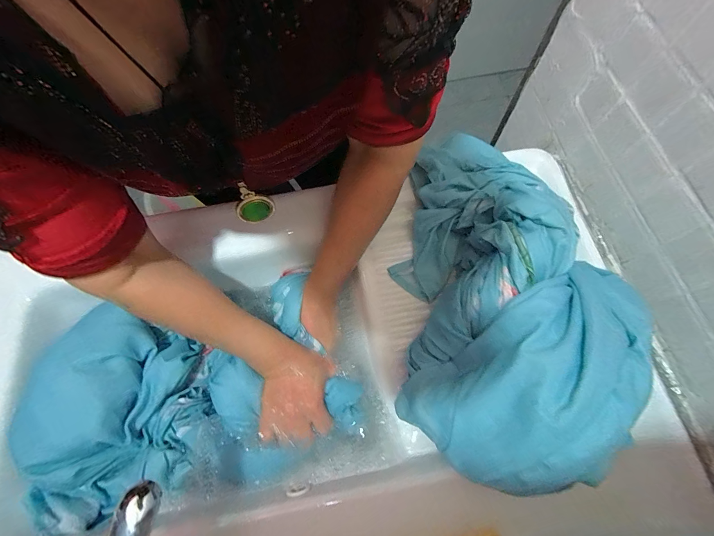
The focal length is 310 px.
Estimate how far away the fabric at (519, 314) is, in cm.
35.3
